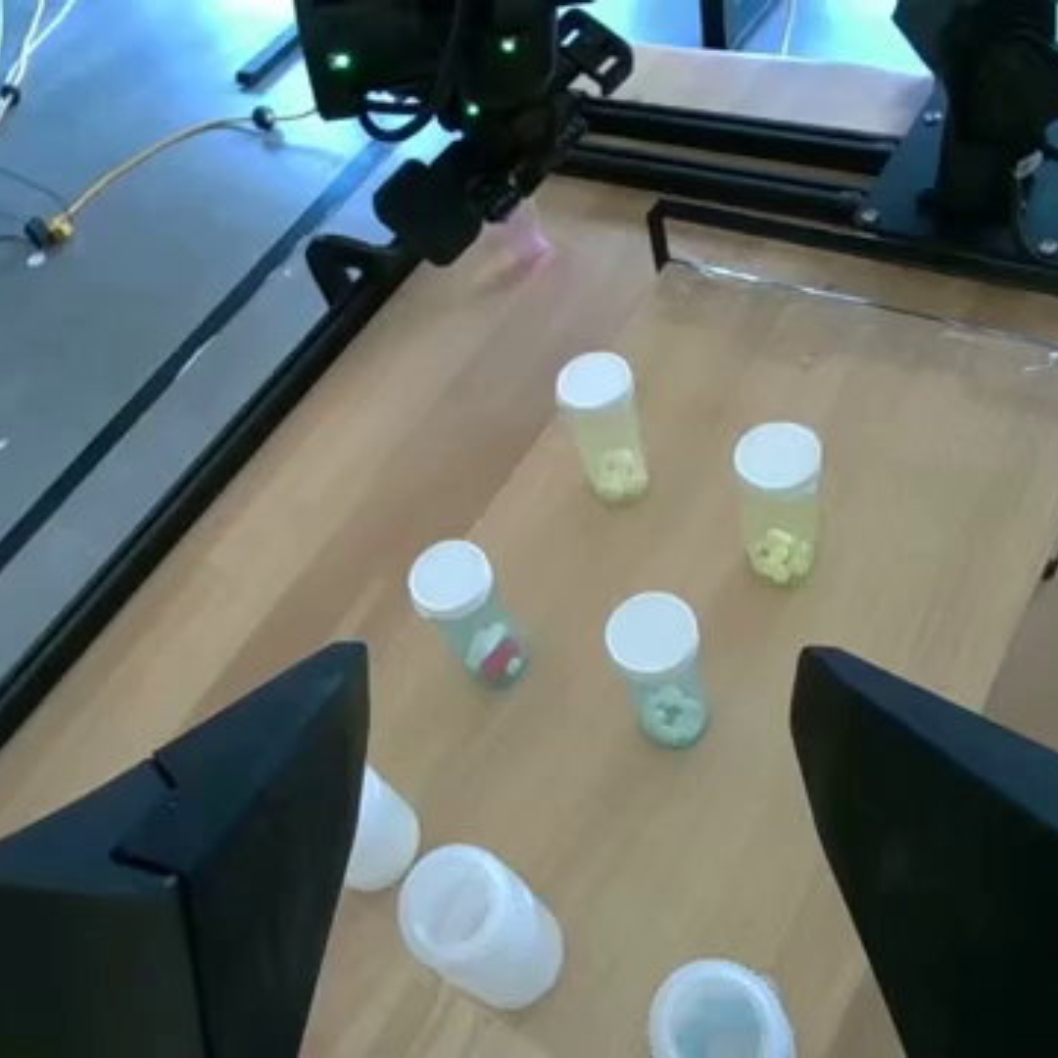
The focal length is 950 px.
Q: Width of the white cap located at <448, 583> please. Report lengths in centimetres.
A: Roughly 2.6 cm.
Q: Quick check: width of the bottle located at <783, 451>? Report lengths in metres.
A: About 0.023 m, judging by the image.
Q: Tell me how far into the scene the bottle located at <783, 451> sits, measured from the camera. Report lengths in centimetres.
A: About 29.5 cm from the camera.
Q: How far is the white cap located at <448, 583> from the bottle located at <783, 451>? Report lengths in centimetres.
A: Estimated: 11.2 cm.
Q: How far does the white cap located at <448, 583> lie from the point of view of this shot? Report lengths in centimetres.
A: 30.1 cm from the camera.
